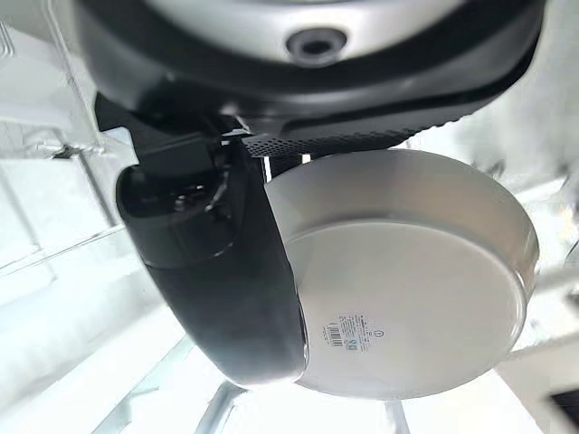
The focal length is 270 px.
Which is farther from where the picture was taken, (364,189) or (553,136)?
(553,136)

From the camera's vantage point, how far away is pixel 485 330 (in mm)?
160

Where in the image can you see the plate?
[407,280]

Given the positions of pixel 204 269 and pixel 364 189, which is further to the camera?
pixel 364 189

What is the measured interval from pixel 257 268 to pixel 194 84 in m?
0.04

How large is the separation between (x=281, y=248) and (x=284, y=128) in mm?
31

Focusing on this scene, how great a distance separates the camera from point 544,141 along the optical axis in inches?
43.32

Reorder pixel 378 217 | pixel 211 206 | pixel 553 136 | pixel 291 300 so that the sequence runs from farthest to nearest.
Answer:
pixel 553 136
pixel 378 217
pixel 291 300
pixel 211 206

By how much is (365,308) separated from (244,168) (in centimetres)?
13.7

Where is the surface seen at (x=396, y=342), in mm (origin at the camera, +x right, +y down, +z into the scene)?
(71, 77, 181)

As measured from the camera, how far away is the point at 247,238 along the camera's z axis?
0.06 meters

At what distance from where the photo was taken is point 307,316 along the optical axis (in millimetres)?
177

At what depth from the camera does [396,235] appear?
0.13 m

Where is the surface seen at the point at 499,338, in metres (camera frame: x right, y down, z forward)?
(0.124, 0.066, 0.160)

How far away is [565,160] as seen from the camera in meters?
1.03

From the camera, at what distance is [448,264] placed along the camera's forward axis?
0.462 feet

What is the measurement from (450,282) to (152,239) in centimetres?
14.9

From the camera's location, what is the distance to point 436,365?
184mm
